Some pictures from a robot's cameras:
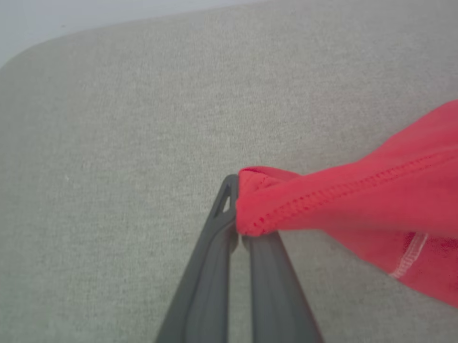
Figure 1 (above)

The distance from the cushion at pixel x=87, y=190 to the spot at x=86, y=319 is 9.6 cm.
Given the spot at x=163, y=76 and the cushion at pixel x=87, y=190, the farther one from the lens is the spot at x=163, y=76.
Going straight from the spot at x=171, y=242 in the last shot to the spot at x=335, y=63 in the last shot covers 22.9 cm.
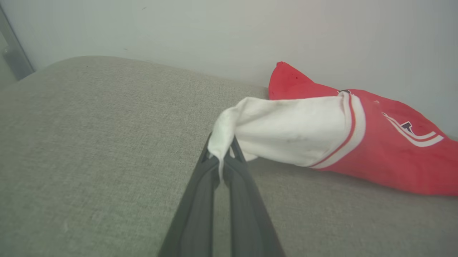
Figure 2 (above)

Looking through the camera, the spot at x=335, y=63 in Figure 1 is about 22.8 cm away.
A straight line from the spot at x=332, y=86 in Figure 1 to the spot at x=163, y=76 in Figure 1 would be 17.7 cm long.
